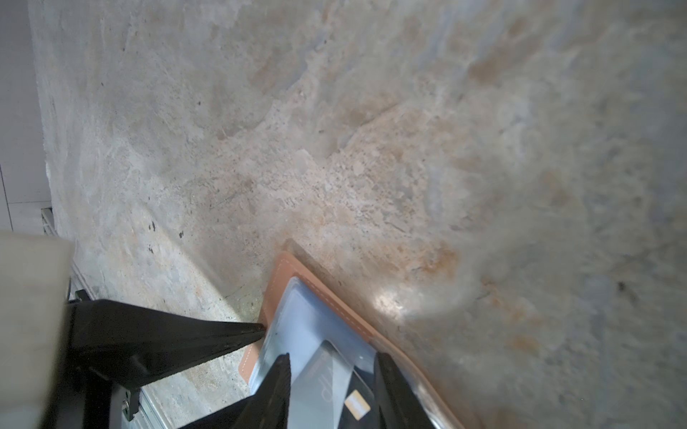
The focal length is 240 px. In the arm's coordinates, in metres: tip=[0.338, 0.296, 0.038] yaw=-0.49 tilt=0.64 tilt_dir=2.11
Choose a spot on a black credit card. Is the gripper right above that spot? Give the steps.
Black credit card: at (366, 385)
Where the gripper would land: (357, 339)
Offset right in the picture ≈ 0.007 m
Offset up in the picture ≈ -0.018 m
Picture right, in the arm's axes = (cos(yaw), sin(yaw)) = (cos(-0.49), sin(-0.49)) = (0.882, -0.471)
Picture up, in the arm's axes = (-sin(yaw), cos(yaw)) = (0.471, 0.882)
Move = offset right × picture right + offset up × picture up = 0.007 × (0.882, -0.471) + (-0.018) × (0.471, 0.882) = (-0.002, -0.019) m
Target = tip + move = (0.338, 0.296) + (-0.002, -0.019) = (0.336, 0.277) m
Distance to move = √((-0.002)² + (-0.019)²) = 0.019 m
Lined up (within 0.02 m)? 0.019 < 0.02, so yes
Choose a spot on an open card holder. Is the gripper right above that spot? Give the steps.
Open card holder: at (283, 271)
Where the gripper would land: (357, 339)
Offset right in the picture ≈ -0.049 m
Offset up in the picture ≈ 0.020 m
Picture right, in the arm's axes = (cos(yaw), sin(yaw)) = (cos(-0.49), sin(-0.49)) = (0.882, -0.471)
Picture up, in the arm's axes = (-sin(yaw), cos(yaw)) = (0.471, 0.882)
Move = offset right × picture right + offset up × picture up = -0.049 × (0.882, -0.471) + 0.020 × (0.471, 0.882) = (-0.034, 0.041) m
Target = tip + move = (0.338, 0.296) + (-0.034, 0.041) = (0.304, 0.337) m
Distance to move = √((-0.034)² + 0.041²) = 0.053 m
Lined up (within 0.02 m)? 0.053 ≥ 0.02, so no
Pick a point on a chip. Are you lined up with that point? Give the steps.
Chip: at (356, 407)
Where the gripper would land: (357, 339)
Offset right in the picture ≈ 0.003 m
Offset up in the picture ≈ -0.029 m
Picture right, in the arm's axes = (cos(yaw), sin(yaw)) = (cos(-0.49), sin(-0.49)) = (0.882, -0.471)
Picture up, in the arm's axes = (-sin(yaw), cos(yaw)) = (0.471, 0.882)
Move = offset right × picture right + offset up × picture up = 0.003 × (0.882, -0.471) + (-0.029) × (0.471, 0.882) = (-0.011, -0.027) m
Target = tip + move = (0.338, 0.296) + (-0.011, -0.027) = (0.327, 0.269) m
Distance to move = √((-0.011)² + (-0.027)²) = 0.029 m
Lined up (within 0.02 m)? 0.029 ≥ 0.02, so no
